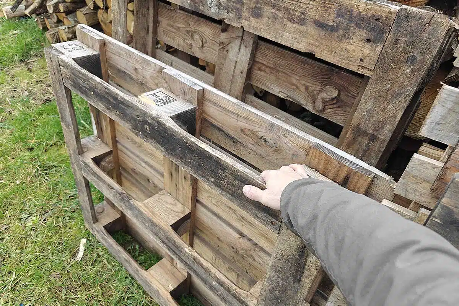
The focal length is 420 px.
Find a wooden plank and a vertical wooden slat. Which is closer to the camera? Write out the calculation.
Wooden plank: at (236, 121), depth ≈ 115.0 cm
Vertical wooden slat: at (70, 133), depth ≈ 154.6 cm
Depths: 115.0 < 154.6
Answer: wooden plank
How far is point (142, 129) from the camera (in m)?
1.172
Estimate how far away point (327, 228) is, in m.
0.795
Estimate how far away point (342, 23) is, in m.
1.065
